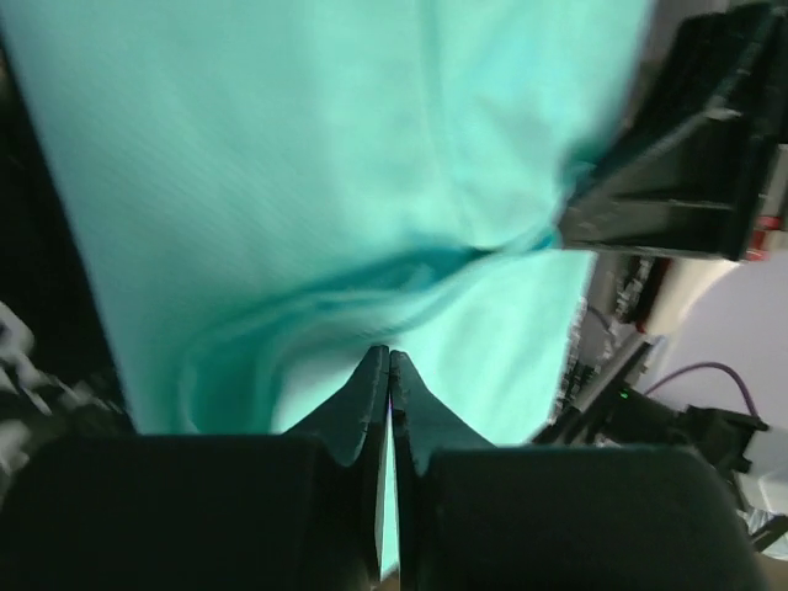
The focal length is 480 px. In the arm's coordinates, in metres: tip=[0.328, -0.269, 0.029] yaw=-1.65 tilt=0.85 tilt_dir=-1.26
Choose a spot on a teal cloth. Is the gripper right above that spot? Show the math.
Teal cloth: at (302, 184)
Where the gripper would land: (359, 343)
Offset right in the picture ≈ -0.014 m
Offset up in the picture ≈ 0.055 m
Picture right, in the arm's axes = (cos(yaw), sin(yaw)) = (cos(-1.65), sin(-1.65)) = (-0.079, -0.997)
Picture up, in the arm's axes = (-sin(yaw), cos(yaw)) = (0.997, -0.079)
Move = offset right × picture right + offset up × picture up = -0.014 × (-0.079, -0.997) + 0.055 × (0.997, -0.079) = (0.056, 0.010) m
New position = tip + move = (0.328, -0.269) + (0.056, 0.010) = (0.384, -0.259) m
Distance to move = √(0.056² + 0.010²) = 0.057 m
Lined up (within 0.02 m)? 0.057 ≥ 0.02, so no
